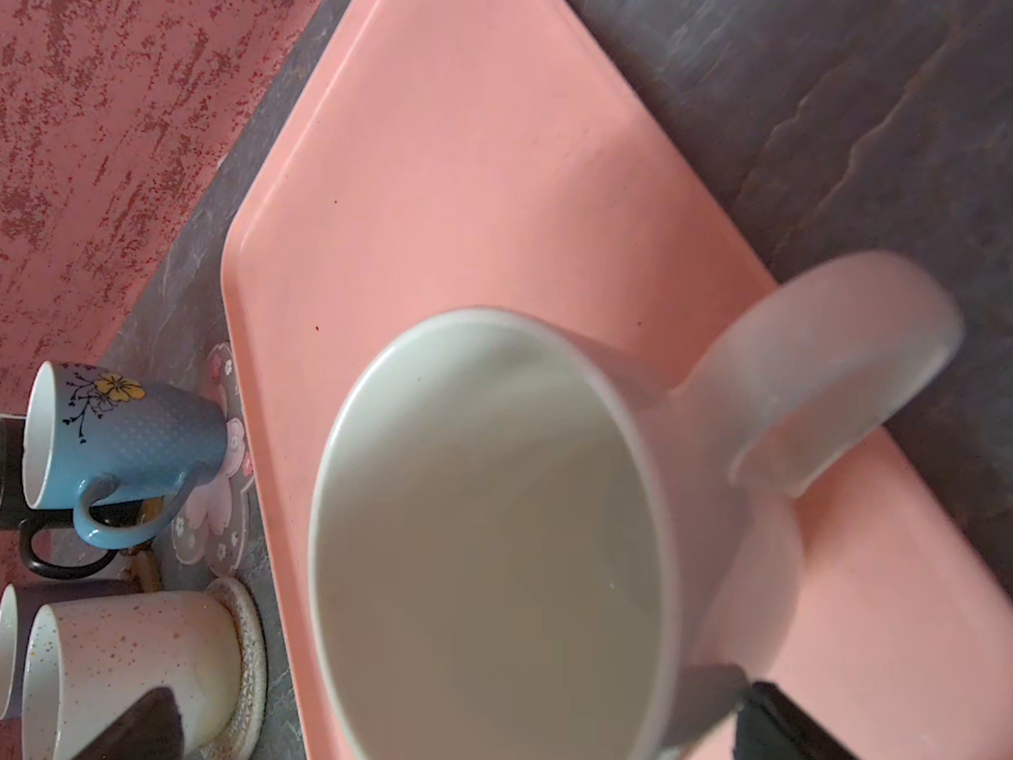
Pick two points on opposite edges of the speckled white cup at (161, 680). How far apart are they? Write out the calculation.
Actual span ≈ 12.4 cm
Edge pixels: (23, 700), (240, 670)
Span in pixels = √((240 − 23)² + (700 − 670)²) = 219 px
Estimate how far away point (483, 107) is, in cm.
25.0
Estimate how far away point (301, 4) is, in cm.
40.8
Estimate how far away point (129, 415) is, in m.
0.348
